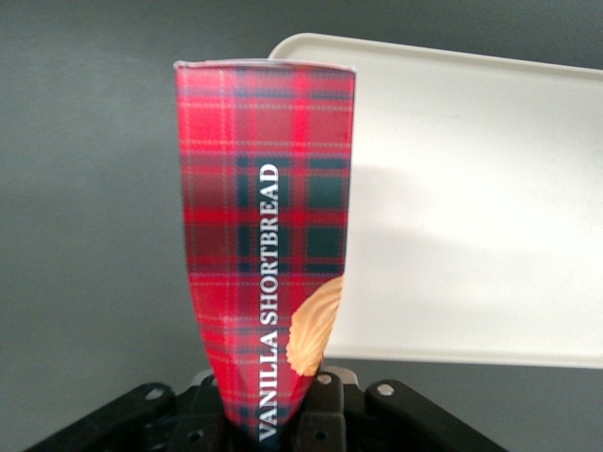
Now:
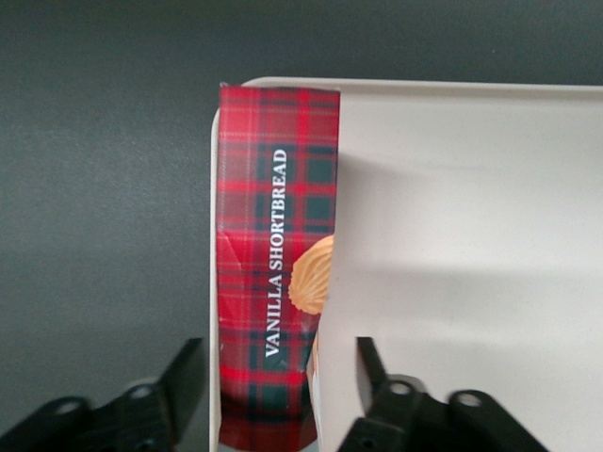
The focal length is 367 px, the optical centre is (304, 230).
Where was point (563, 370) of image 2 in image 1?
[491, 267]
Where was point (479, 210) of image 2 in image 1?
[449, 149]
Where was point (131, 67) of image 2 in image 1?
[201, 13]
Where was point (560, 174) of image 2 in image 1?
[510, 128]
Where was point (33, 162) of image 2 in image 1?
[123, 83]
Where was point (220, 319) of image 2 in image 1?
moved
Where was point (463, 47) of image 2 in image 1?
[454, 23]
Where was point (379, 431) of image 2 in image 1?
on the gripper
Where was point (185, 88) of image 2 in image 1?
[242, 35]
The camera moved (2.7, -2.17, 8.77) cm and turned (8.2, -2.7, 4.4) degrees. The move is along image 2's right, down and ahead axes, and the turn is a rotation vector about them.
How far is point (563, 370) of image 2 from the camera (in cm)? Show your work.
Same point in image 1: (491, 267)
Lens distortion: small
With the camera's turn undone = (491, 267) rotated by (-8.2, 2.7, -4.4) degrees = (522, 307)
Parallax in y = 307 − 370 = -63 px
Pixels from centre = 307 − 230 = 77 px
Depth = (focal length × move down − pixels from centre × move ahead) ÷ parallax = (367 × (-2.17) − 77 × 8.77) ÷ (-63) = (-796.39 − 675.29) ÷ (-63) = -1471.68 ÷ (-63) = 23.4 cm
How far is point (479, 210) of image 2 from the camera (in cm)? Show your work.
Same point in image 1: (449, 149)
Lens distortion: small
With the camera's turn undone = (449, 149) rotated by (-8.2, 2.7, -4.4) degrees = (461, 190)
Parallax in y = 190 − 210 = -20 px
Pixels from centre = 190 − 230 = -40 px
Depth = (focal length × move down − pixels from centre × move ahead) ÷ parallax = (367 × (-2.17) − (-40) × 8.77) ÷ (-20) = (-796.39 − (-350.8)) ÷ (-20) = -445.59 ÷ (-20) = 22.3 cm
